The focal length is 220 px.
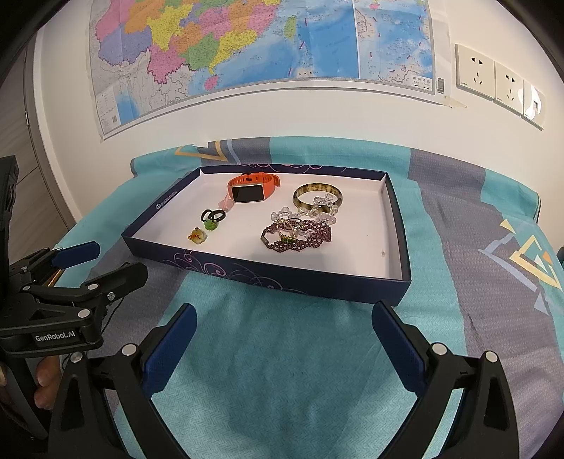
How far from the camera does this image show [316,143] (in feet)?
1.14

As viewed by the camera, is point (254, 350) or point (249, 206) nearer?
point (254, 350)

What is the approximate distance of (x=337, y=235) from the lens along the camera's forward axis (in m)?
0.22

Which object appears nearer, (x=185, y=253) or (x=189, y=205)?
(x=185, y=253)

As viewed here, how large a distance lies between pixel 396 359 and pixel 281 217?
19.3 centimetres

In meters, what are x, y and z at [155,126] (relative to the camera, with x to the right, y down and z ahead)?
(-0.325, -0.299, 0.418)

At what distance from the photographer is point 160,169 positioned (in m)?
0.47

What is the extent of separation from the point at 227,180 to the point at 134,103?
0.41m

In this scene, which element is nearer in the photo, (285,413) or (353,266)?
(285,413)

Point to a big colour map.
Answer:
(261, 46)

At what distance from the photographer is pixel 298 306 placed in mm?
162

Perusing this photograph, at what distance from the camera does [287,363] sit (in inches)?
5.07

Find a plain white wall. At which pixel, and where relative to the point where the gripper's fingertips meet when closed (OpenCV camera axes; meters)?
[282,117], offset (-0.003, -0.269, 0.217)

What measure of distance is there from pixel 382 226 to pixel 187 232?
227 mm

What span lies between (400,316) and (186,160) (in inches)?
19.61

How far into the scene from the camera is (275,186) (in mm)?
291

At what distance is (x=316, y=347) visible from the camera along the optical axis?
0.14 metres

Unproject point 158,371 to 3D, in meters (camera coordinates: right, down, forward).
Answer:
(-0.047, 0.048, 0.061)

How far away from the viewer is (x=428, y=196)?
24.9cm
